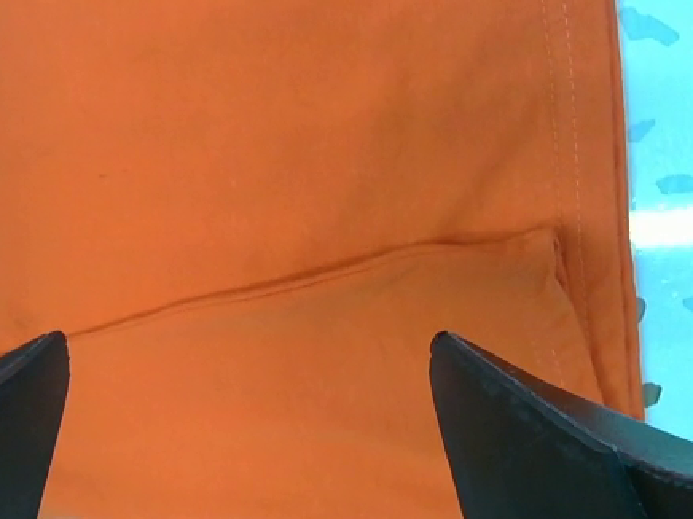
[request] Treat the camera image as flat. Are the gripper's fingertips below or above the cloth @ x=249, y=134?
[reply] below
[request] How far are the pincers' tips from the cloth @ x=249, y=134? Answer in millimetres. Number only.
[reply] 121
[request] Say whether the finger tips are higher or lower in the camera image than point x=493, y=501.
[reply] higher
